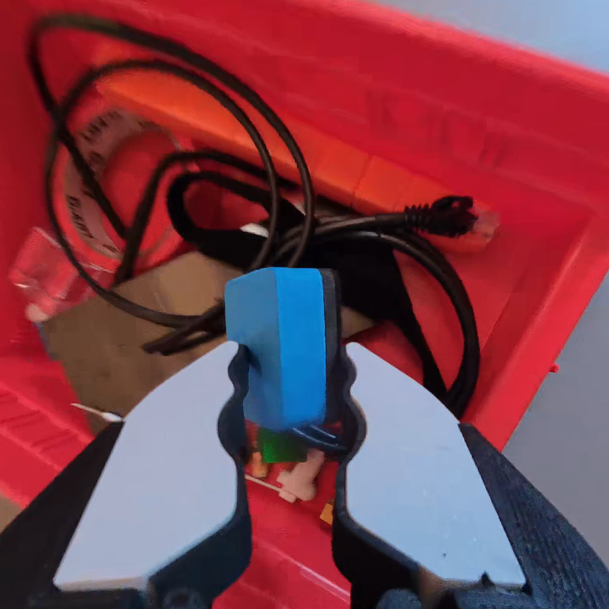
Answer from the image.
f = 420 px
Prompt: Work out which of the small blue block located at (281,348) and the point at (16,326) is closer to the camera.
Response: the small blue block located at (281,348)

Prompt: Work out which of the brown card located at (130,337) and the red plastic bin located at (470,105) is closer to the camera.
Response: the red plastic bin

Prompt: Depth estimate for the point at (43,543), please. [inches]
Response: 2.4 inches

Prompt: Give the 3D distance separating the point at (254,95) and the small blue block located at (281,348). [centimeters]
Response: 12.7 centimeters

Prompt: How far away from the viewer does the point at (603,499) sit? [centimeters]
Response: 19.8 centimeters

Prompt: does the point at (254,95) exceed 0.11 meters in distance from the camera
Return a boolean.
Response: true

